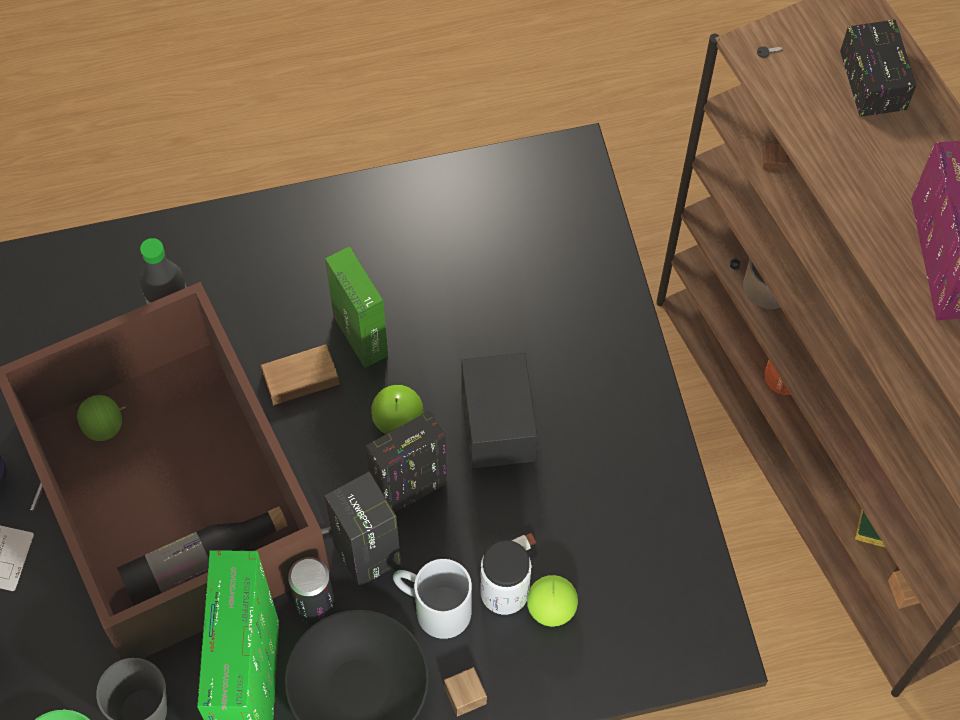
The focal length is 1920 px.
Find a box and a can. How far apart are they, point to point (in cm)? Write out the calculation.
Box: at (409, 461), depth ≈ 252.9 cm
Can: at (311, 589), depth ≈ 247.9 cm
Offset in the image plane ≈ 20.5 cm
Depth offset = 252.9 - 247.9 = 5.0 cm
Total distance = √(offset in the image plane² + depth offset²) = √(20.5² + 5.0²) = 21.1 cm
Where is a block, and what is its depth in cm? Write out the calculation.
Pixel: (300, 374)
Opposite edges: (267, 385), (333, 363)
Apparent size = √((333 - 267)² + (385 - 363)²) = 70 px
True size ≈ 9.9 cm
Distance from the camera = focal length × true size / apparent size = 1920 × 9.9 / 70 = 271.5 cm
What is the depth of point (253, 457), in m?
2.695
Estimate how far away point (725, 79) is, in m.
3.906
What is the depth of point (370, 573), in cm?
259.8
